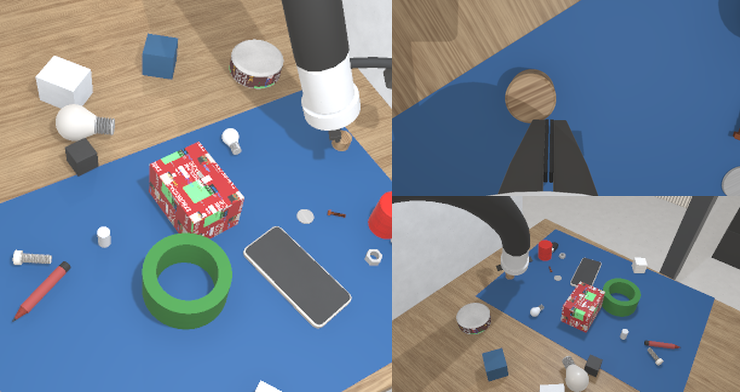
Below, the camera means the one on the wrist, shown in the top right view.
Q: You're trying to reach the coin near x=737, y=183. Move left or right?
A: It's right for the coin near x=737, y=183.
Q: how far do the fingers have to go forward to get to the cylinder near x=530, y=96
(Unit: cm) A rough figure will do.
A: Approximately 1 cm.
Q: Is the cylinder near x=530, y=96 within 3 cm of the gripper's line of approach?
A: Yes.
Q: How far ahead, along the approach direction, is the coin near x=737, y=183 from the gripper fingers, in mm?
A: 8 mm more.
